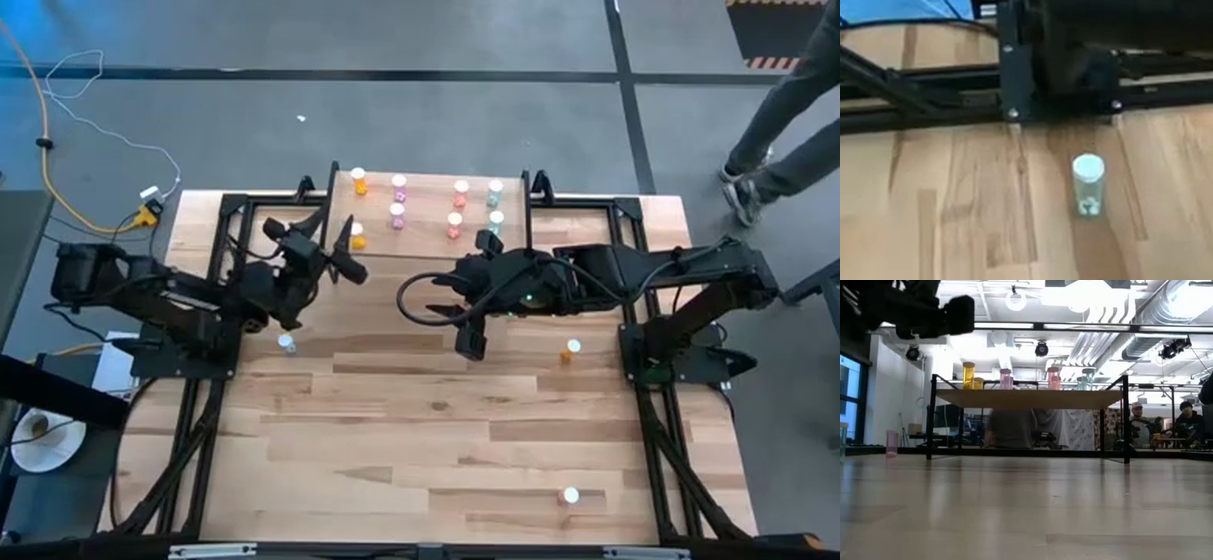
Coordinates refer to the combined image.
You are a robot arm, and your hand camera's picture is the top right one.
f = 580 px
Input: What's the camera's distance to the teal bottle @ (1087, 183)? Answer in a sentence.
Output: Its depth is about 49.6 cm.
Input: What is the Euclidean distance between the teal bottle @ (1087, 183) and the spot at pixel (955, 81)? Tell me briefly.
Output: Straight line: 22.2 cm.
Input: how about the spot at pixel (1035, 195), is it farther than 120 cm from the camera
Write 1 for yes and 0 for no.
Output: 0
